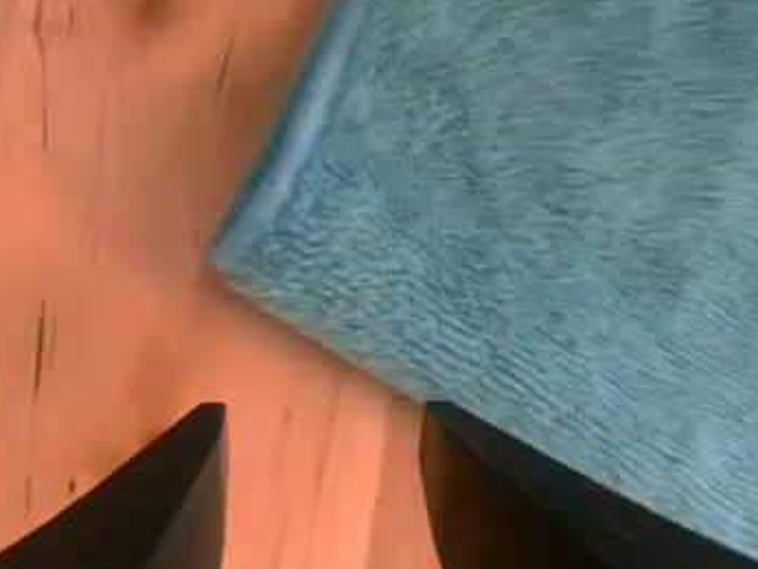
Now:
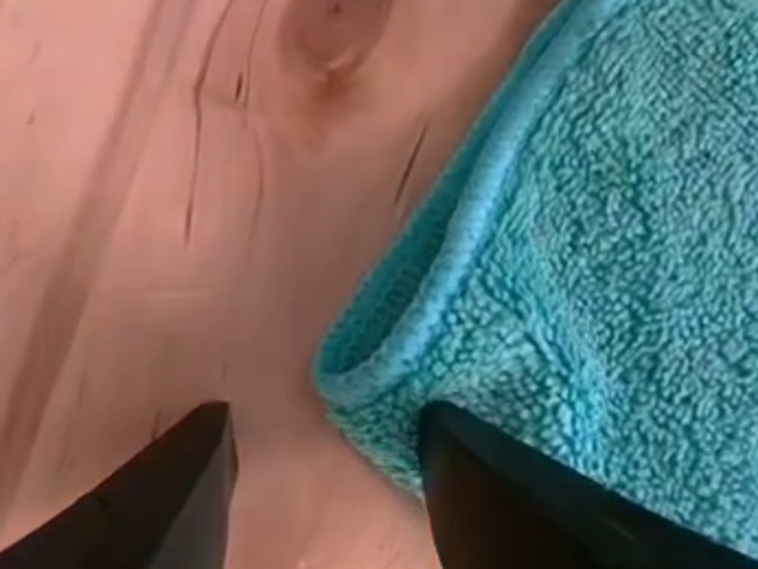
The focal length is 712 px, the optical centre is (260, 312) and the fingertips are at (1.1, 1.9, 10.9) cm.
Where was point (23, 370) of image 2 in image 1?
out of view
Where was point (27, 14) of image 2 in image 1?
out of view
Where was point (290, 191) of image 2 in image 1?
[127, 97]
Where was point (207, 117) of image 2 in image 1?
[48, 44]
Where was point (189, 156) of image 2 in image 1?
[38, 80]
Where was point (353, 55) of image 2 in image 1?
out of view
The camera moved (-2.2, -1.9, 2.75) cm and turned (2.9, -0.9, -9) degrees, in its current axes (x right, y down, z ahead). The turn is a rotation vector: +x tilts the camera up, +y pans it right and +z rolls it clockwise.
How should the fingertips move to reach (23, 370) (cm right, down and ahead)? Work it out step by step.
Match in image 1: out of view, so can't triangulate
Depth by eye: about 10.1 cm
Right of the camera = (x - centre x) * depth / focal length = (23 - 260) * 10.1 / 712 = -3.4 cm
Down from the camera = (y - centre y) * depth / focal length = (370 - 312) * 10.1 / 712 = 0.8 cm
From the fingertips = (right, down, depth) - fingertips = (-3.4, 0.8, 10.1) - (1.1, 1.9, 10.9) = (-4.5, -1.1, -0.8) cm
Between the fingers? maybe
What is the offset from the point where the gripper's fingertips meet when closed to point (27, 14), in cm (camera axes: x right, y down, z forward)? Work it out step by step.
Match in image 1: out of view, so can't triangulate
Depth by eye: about 10.5 cm
Right of the camera = (x - centre x) * depth / focal length = (27 - 260) * 10.5 / 712 = -3.4 cm
Down from the camera = (y - centre y) * depth / focal length = (14 - 312) * 10.5 / 712 = -4.4 cm
From the fingertips = (right, down, depth) - fingertips = (-3.4, -4.4, 10.5) - (1.1, 1.9, 10.9) = (-4.5, -6.3, -0.4) cm
Between the fingers? no
